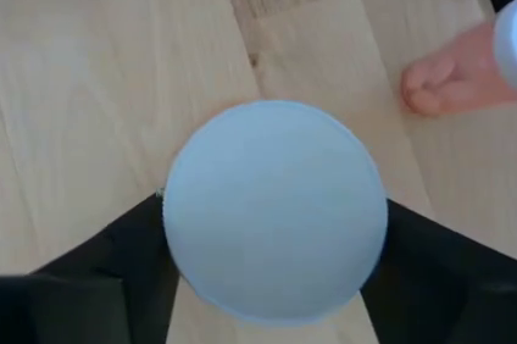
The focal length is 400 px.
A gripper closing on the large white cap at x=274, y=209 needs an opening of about 2 in.
